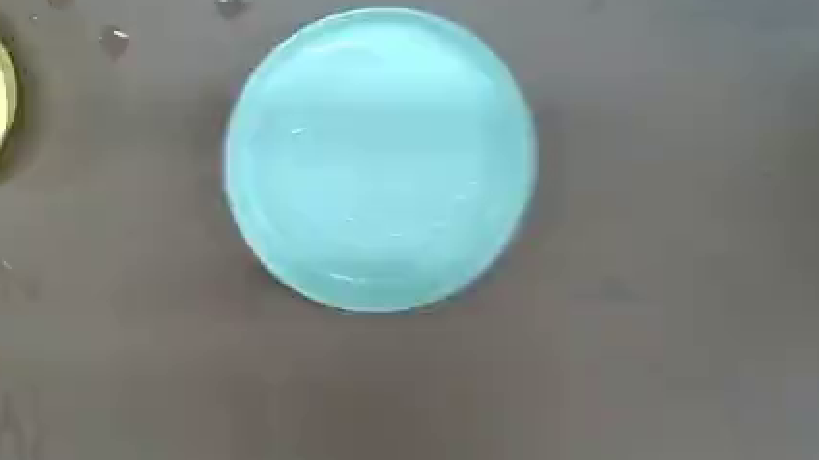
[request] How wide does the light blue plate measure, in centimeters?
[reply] about 18.5 cm
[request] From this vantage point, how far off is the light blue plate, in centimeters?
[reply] about 45.8 cm
